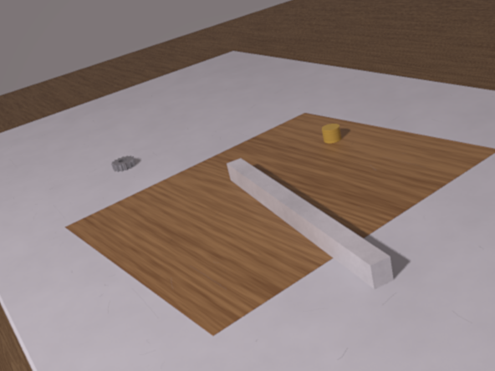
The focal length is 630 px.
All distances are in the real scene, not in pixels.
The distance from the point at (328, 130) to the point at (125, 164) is 263 mm.
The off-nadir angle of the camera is 66°.
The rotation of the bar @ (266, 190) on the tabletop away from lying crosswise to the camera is 65°.
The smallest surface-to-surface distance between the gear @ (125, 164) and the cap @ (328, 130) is 247 mm.
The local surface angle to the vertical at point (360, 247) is 90°.
